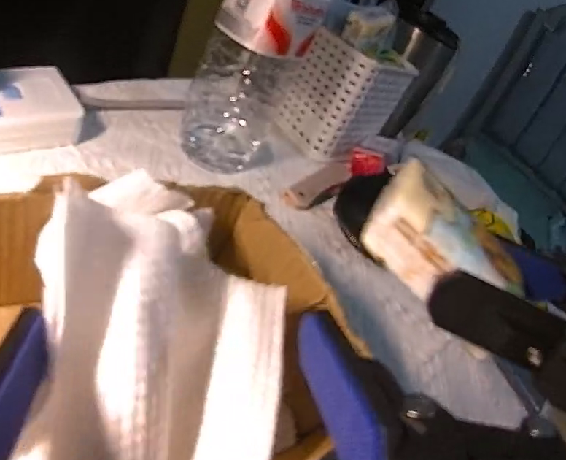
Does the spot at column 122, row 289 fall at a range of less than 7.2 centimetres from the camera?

no

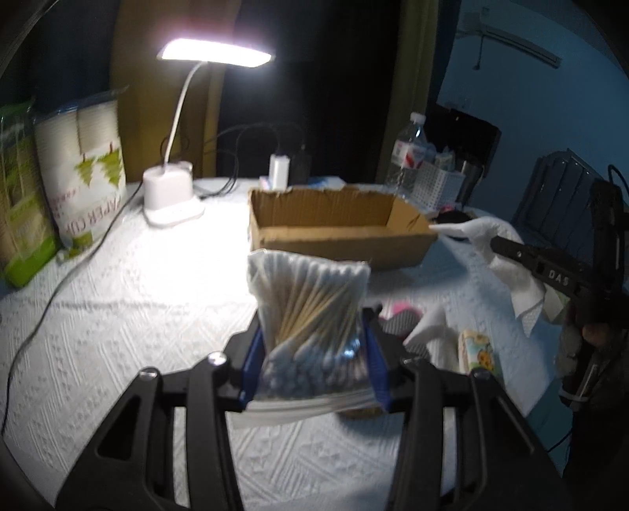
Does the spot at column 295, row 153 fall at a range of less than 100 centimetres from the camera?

yes

